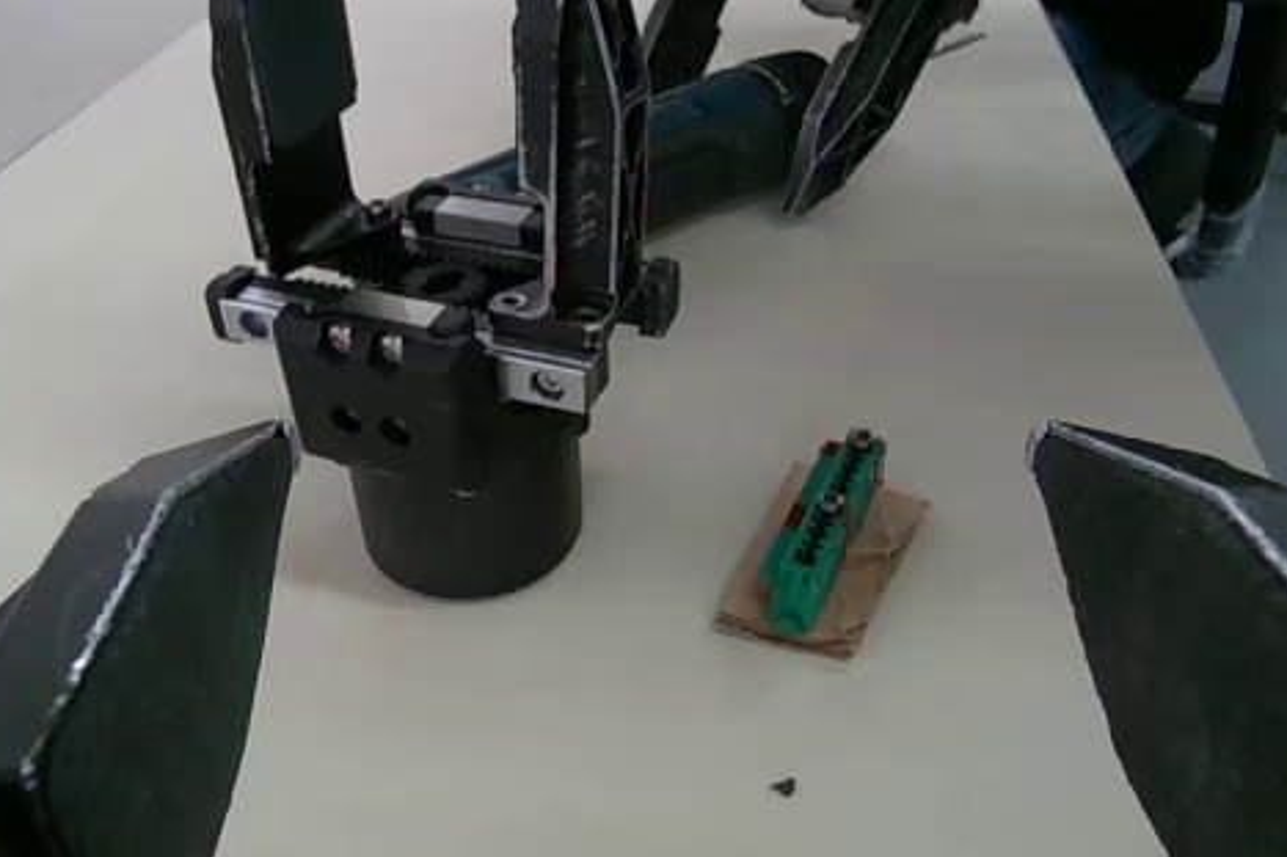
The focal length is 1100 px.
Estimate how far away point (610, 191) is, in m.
0.171
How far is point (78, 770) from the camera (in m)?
0.061
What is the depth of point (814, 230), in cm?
33.1
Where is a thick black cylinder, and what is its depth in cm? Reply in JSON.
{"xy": [445, 544], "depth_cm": 20.7}
